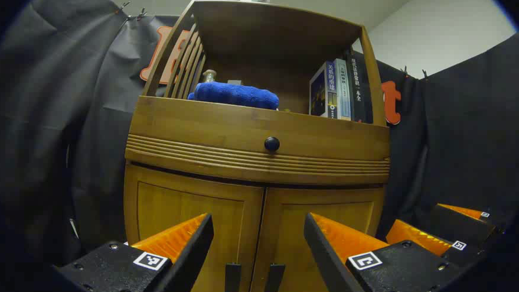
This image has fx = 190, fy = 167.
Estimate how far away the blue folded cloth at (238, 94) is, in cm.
38.7
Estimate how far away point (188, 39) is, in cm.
52.7
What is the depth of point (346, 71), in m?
0.504
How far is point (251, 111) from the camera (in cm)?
32.0
